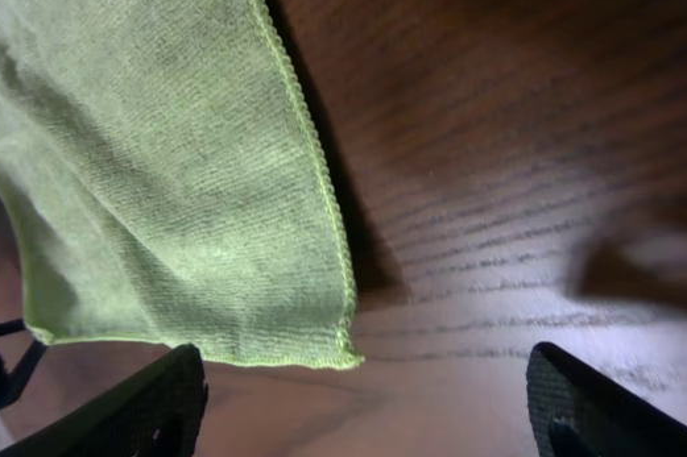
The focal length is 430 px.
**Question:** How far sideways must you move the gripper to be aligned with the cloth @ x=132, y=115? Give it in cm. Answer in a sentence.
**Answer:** For the fingers to line up with the cloth @ x=132, y=115, the hand should shift 9.4 cm left.

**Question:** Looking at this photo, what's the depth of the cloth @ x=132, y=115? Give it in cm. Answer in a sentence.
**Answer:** By my estimate, the cloth @ x=132, y=115 is 17.5 cm from the camera.

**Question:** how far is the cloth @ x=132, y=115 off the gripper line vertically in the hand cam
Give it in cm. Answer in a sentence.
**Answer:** The vertical component of the cloth @ x=132, y=115's offset from the gripper axis, in the wrist image, is 3.7 cm up.

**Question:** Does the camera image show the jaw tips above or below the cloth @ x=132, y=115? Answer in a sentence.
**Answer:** In the camera image, the jaw tips are below the cloth @ x=132, y=115.

